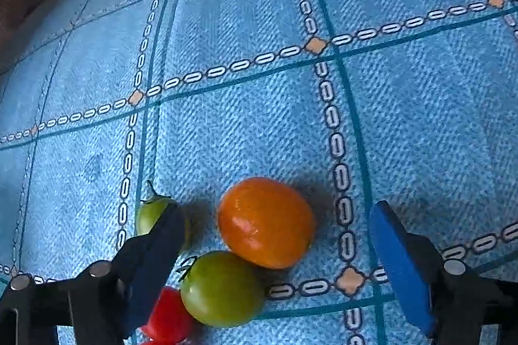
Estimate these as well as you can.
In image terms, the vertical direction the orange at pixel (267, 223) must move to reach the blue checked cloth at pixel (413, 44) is up.
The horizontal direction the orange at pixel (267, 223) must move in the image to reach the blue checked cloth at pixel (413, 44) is right.
